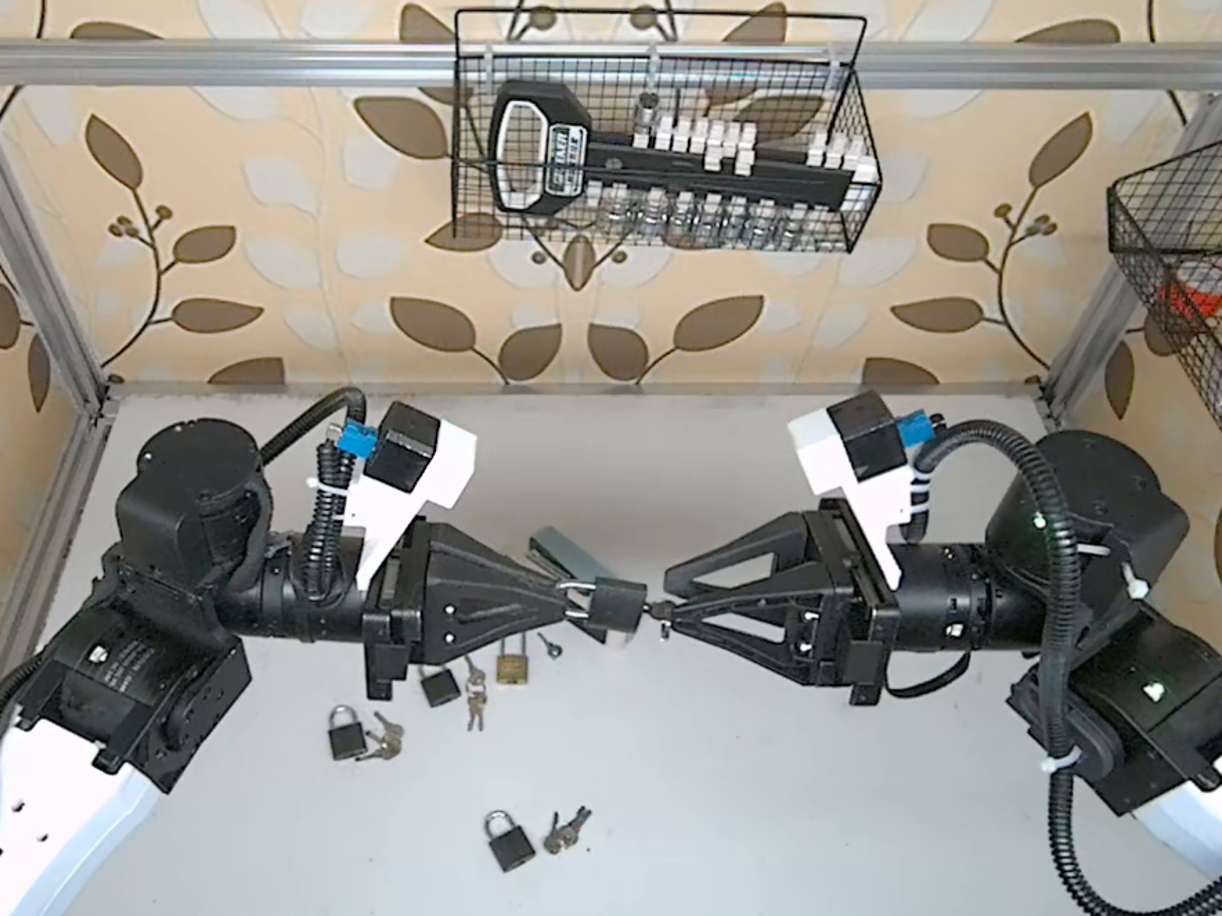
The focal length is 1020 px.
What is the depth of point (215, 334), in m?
1.21
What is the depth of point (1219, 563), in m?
1.01
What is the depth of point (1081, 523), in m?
0.44
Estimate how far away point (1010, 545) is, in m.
0.48
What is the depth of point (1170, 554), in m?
0.45
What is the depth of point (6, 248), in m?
1.09
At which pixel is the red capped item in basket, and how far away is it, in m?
(1196, 291), 0.898 m
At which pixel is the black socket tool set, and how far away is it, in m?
(544, 150), 0.858 m
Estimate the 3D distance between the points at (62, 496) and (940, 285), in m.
1.04
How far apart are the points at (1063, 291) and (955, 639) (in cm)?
81.4
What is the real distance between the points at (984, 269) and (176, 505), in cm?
98.8
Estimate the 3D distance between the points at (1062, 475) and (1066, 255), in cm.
78.6
